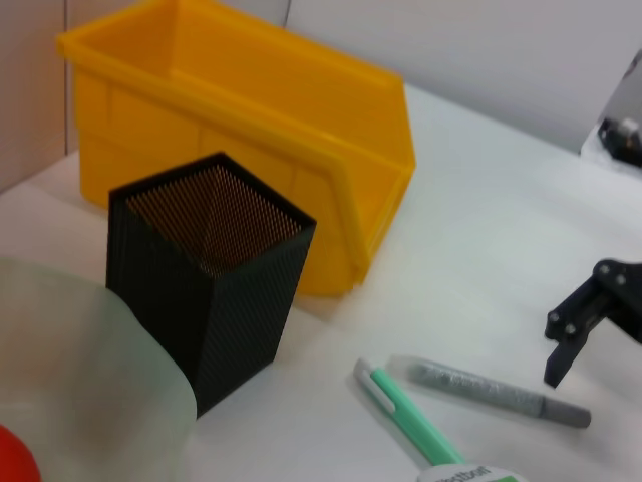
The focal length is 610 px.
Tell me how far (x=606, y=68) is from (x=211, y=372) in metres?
0.62

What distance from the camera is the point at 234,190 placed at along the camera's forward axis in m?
0.33

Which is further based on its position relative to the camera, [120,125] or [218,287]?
[120,125]

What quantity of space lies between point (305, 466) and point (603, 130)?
79.64 inches

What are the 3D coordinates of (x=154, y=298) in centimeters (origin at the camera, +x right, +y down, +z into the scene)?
(-7.5, 2.6, 28.9)

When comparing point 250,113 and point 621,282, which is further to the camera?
point 250,113

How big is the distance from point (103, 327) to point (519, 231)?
39.1 centimetres

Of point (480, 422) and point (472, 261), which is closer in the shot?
point (480, 422)

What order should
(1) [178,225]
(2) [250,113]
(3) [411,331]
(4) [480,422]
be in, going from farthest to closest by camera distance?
(2) [250,113] → (3) [411,331] → (4) [480,422] → (1) [178,225]

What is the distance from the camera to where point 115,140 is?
0.39 m

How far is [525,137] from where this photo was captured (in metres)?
0.72

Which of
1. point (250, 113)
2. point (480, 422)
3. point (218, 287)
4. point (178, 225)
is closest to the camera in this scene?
point (218, 287)

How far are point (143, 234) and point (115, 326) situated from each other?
0.06 m

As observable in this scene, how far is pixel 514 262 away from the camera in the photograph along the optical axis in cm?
52.0

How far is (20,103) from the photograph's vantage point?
0.41 meters

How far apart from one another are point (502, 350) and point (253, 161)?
22.1cm

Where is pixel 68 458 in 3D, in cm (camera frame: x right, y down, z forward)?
(-11.4, 10.0, 28.7)

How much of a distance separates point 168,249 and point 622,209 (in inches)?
21.08

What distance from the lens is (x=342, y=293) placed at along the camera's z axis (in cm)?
43.8

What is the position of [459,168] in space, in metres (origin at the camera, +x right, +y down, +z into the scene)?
(0.149, -0.077, 0.624)

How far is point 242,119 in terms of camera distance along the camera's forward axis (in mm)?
345

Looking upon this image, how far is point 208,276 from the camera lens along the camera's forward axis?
0.847 ft

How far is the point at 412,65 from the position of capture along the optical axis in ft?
2.51
